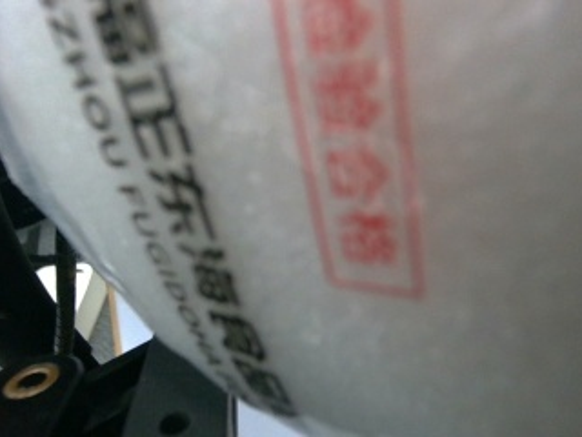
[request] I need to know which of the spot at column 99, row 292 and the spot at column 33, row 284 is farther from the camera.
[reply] The spot at column 99, row 292.
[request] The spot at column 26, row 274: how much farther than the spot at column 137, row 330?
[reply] About 7.2 cm.
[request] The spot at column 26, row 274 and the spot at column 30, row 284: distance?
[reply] About 1.1 cm.
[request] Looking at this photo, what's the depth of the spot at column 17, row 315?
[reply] About 29.9 cm.
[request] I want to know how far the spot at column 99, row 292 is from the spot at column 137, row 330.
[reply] About 96.0 cm.
